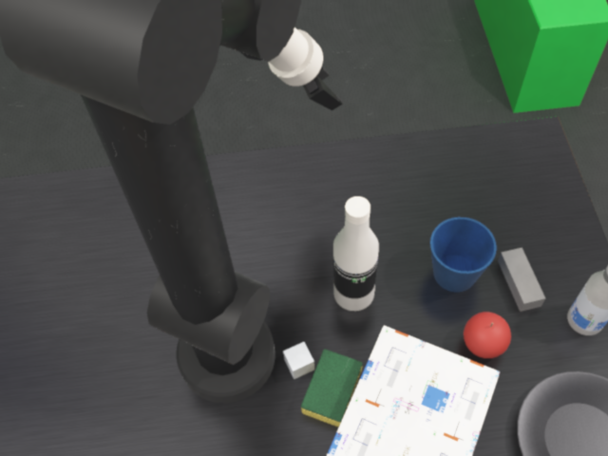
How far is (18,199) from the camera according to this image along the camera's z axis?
3.844 feet

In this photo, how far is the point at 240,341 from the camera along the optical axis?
0.847 meters

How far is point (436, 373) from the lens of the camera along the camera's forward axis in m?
0.923

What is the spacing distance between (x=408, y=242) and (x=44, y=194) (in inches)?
23.65

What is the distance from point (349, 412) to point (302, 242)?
301mm

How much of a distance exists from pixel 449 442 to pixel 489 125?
1.875ft

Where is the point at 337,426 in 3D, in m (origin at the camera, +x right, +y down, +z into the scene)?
(0.045, 0.264, 0.949)

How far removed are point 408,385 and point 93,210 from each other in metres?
0.580

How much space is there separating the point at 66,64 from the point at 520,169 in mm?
865

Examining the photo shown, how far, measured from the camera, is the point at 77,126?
2.351 metres

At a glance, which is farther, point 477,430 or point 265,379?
point 265,379

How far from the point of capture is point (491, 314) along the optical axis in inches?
38.27

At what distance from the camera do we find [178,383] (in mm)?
994

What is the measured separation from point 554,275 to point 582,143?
1319 millimetres

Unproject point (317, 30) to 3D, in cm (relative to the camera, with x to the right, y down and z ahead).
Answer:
(4.9, -70.6, 254.5)

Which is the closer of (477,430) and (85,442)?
(477,430)

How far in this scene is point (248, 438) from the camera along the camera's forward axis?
3.116 ft

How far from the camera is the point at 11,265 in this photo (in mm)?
1106

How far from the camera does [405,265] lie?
42.44 inches

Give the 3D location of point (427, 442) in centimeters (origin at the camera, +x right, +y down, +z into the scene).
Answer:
(15.2, 26.5, 87.7)

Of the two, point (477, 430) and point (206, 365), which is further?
point (206, 365)
